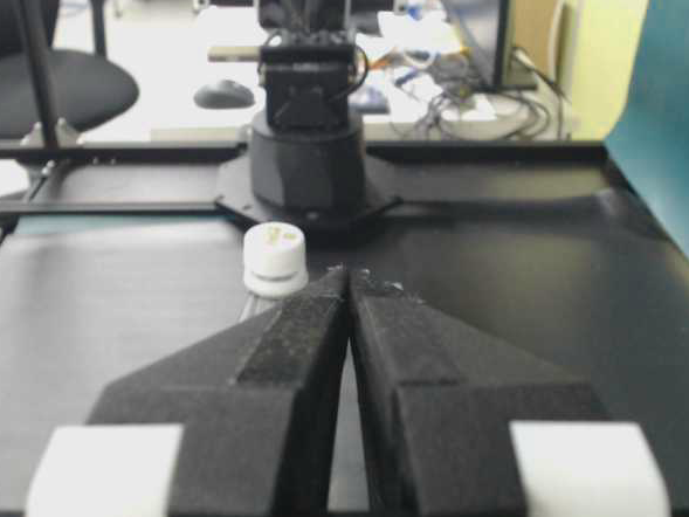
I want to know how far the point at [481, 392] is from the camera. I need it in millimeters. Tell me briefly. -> The point at [481, 392] has a depth from the camera of 85 millimetres.
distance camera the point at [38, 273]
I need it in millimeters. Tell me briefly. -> From the viewpoint of this photo, the point at [38, 273] is 743 millimetres away.
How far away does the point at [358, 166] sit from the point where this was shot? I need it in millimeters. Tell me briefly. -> The estimated depth of the point at [358, 166] from the camera is 801 millimetres.
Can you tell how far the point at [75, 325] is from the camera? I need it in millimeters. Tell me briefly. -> The distance between the lens and the point at [75, 325] is 663 millimetres.
